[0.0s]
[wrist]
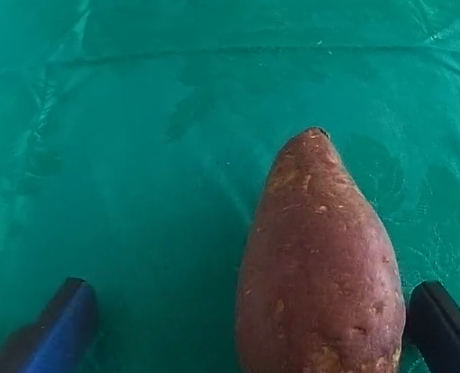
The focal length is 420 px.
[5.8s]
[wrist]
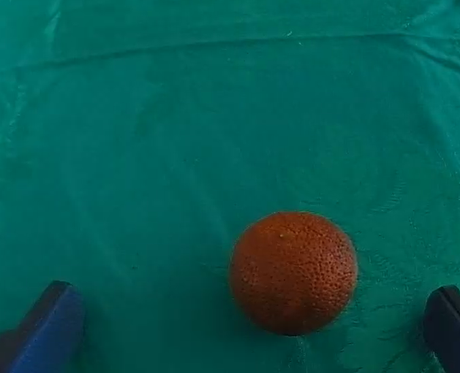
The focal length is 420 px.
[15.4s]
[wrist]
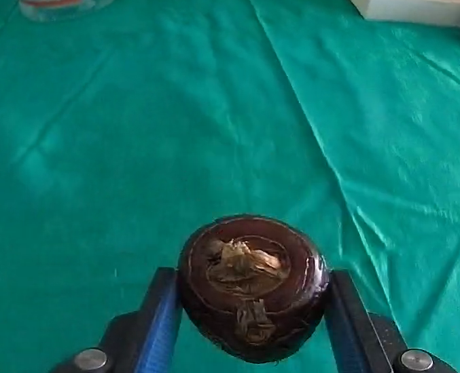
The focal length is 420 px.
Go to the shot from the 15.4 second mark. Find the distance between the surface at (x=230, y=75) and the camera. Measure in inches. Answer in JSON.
{"answer_in": 10.2}
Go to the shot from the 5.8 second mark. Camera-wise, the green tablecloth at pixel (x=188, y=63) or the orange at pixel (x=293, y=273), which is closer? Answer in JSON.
{"answer": "orange"}
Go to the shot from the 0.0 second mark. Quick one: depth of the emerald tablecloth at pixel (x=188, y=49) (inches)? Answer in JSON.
{"answer_in": 7.3}
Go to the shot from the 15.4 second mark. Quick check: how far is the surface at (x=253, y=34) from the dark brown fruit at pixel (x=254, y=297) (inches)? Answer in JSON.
{"answer_in": 9.2}
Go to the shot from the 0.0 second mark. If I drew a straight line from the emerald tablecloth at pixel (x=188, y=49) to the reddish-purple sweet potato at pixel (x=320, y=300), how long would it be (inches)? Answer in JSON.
{"answer_in": 5.5}
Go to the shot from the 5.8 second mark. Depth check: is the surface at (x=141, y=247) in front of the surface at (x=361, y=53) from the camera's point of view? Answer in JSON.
{"answer": true}
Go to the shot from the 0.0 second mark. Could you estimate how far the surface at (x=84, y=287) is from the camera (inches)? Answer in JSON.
{"answer_in": 4.3}
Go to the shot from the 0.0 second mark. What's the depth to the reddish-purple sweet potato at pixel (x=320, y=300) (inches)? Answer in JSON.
{"answer_in": 3.3}
